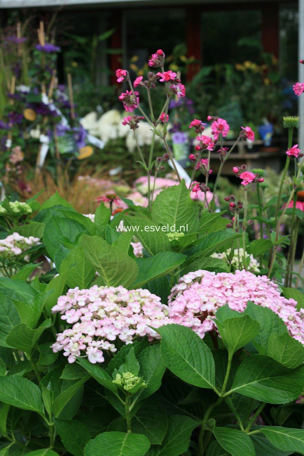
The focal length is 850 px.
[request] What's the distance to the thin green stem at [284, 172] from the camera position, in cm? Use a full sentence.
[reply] The distance between the lens and the thin green stem at [284, 172] is 149.7 centimetres.
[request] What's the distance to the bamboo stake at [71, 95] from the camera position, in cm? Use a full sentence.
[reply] The distance between the lens and the bamboo stake at [71, 95] is 391.6 centimetres.
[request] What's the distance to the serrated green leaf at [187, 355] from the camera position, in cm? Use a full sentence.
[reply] The distance between the lens and the serrated green leaf at [187, 355] is 119.1 centimetres.
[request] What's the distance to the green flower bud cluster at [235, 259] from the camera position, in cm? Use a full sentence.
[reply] The distance between the lens and the green flower bud cluster at [235, 259] is 155.7 centimetres.
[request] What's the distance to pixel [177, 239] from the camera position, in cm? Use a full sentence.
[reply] The distance between the lens and pixel [177, 239] is 138.2 centimetres.
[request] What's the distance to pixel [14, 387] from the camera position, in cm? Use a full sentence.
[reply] The distance between the lens and pixel [14, 387] is 120.9 centimetres.
